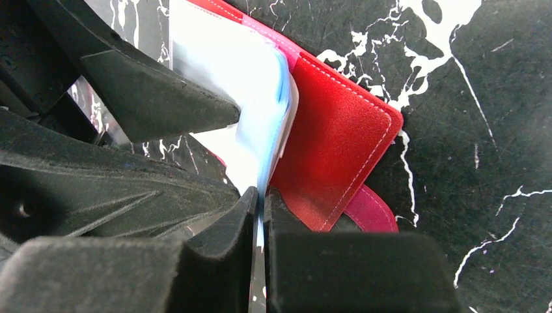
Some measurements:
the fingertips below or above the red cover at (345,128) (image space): Below.
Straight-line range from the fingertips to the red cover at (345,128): 54 mm.
